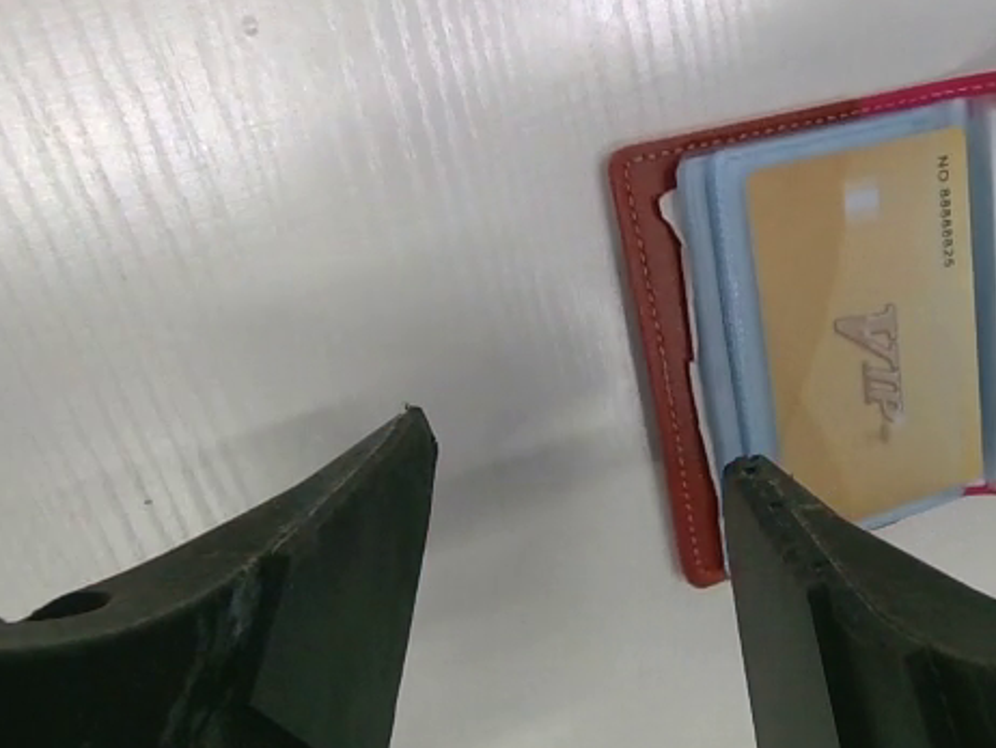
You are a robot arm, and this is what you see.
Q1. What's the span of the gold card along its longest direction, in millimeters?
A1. ~84mm

